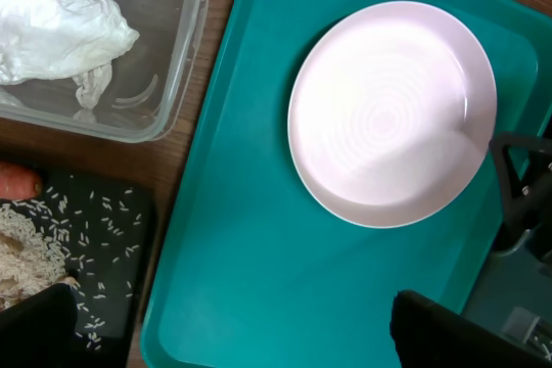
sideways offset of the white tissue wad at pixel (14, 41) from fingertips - Left by 0.146 m.
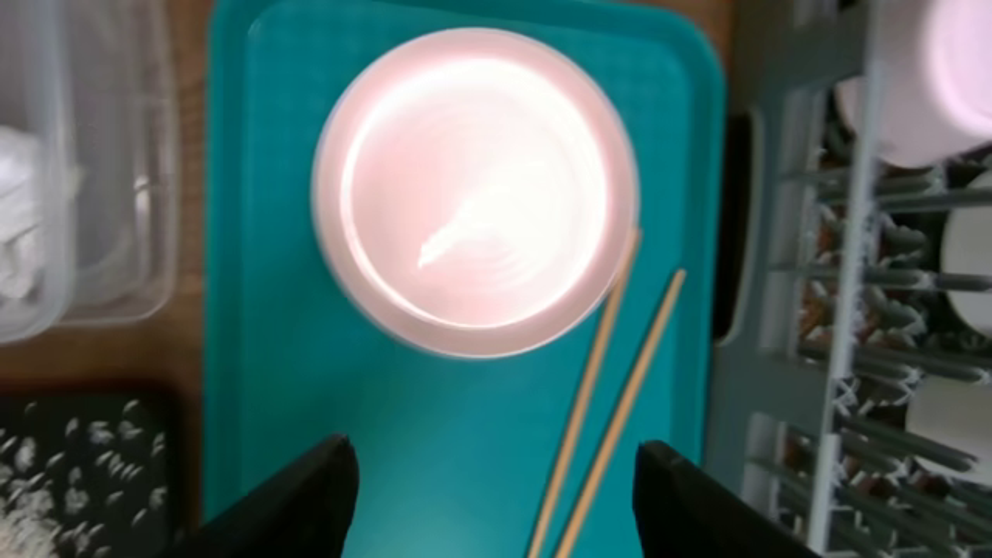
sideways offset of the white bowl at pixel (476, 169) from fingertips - Left by 0.013 m.
